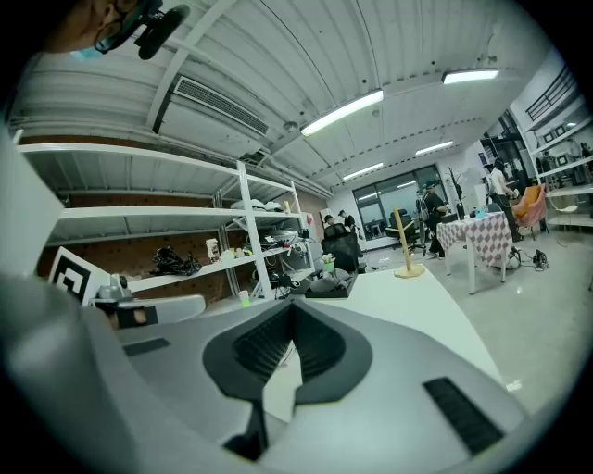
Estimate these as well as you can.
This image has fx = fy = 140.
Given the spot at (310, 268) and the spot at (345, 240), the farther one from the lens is the spot at (310, 268).
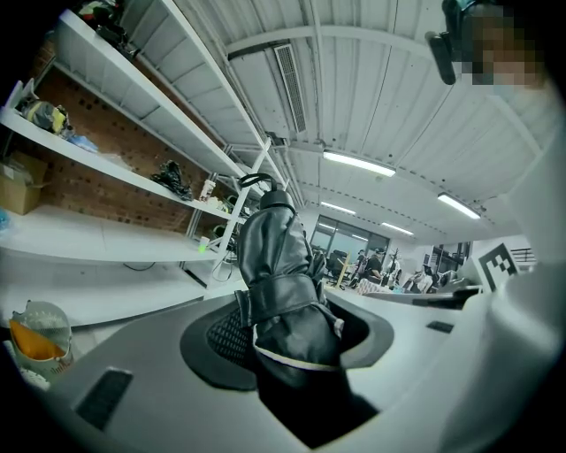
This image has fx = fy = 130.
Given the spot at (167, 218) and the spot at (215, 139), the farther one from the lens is the spot at (215, 139).
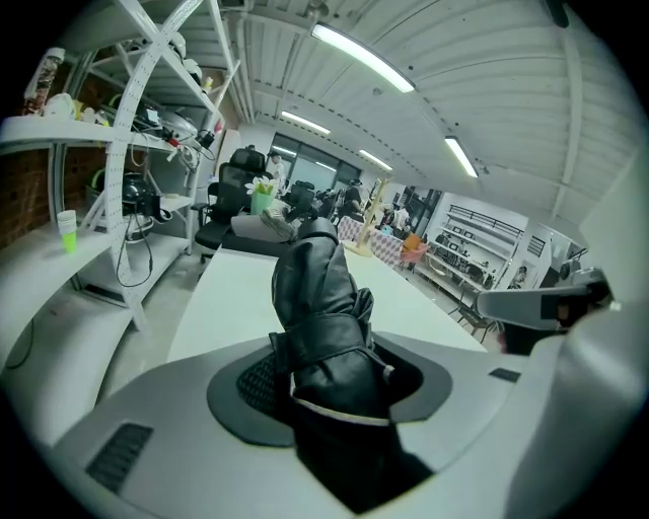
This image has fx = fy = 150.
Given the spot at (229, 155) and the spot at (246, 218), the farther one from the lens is the spot at (229, 155).
